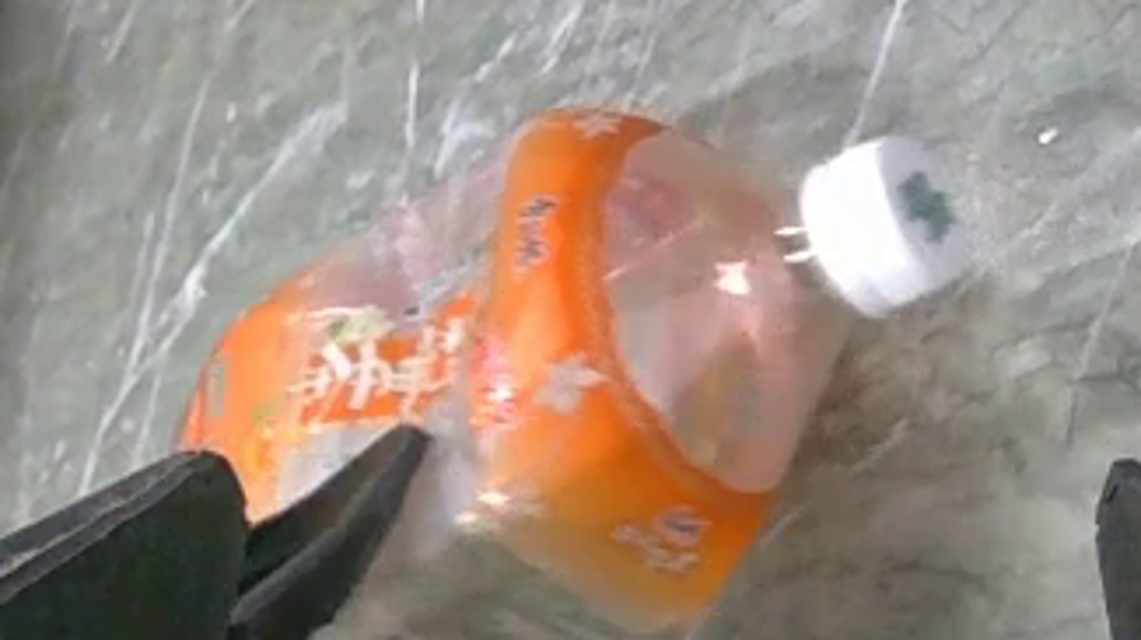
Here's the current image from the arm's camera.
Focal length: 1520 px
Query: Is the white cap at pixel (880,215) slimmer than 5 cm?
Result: Yes
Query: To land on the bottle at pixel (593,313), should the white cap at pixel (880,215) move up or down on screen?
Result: down
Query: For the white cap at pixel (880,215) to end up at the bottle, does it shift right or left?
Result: left
